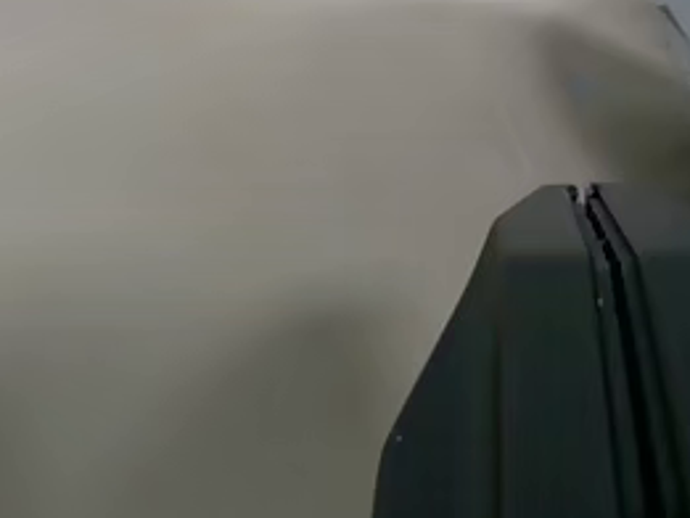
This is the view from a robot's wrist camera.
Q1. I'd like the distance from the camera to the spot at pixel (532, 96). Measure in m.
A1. 0.226m

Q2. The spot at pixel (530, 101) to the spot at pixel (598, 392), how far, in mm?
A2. 167mm

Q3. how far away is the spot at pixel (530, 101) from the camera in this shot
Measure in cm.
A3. 22.4cm

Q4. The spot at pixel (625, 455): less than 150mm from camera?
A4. yep

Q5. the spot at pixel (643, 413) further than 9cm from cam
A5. nope

